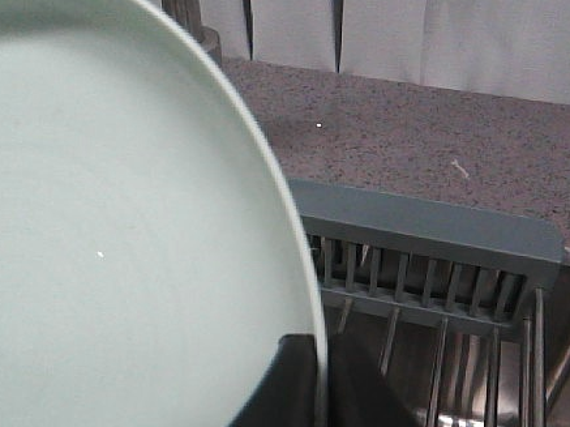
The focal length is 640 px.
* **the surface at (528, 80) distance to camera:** 52.4 centimetres
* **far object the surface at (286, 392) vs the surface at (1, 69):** the surface at (1, 69)
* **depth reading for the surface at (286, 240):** 13.0 centimetres
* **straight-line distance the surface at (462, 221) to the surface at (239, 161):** 31.0 centimetres
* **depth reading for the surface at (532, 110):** 52.2 centimetres
